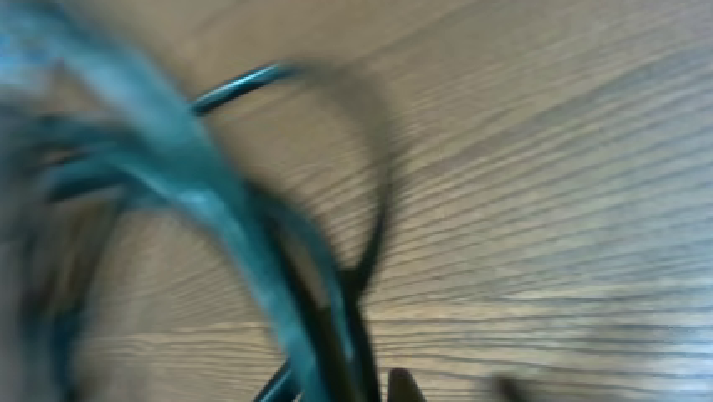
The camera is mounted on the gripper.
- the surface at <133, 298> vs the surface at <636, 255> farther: The surface at <133, 298>
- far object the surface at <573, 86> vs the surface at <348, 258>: The surface at <348, 258>
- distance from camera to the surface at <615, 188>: 28.8 centimeters
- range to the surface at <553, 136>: 32.1 centimeters
